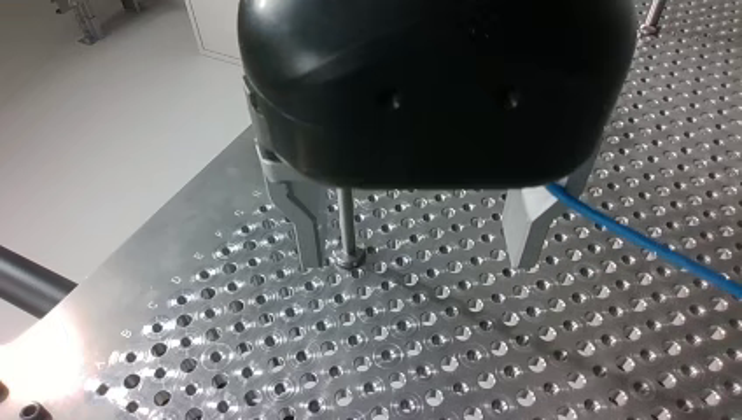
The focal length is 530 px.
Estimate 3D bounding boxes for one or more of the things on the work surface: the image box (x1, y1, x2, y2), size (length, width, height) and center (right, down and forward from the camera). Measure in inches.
- metal rod: [336, 187, 357, 257], [0.3, 0.2, 2.3], [-0.5, 0.4, 11.8] in

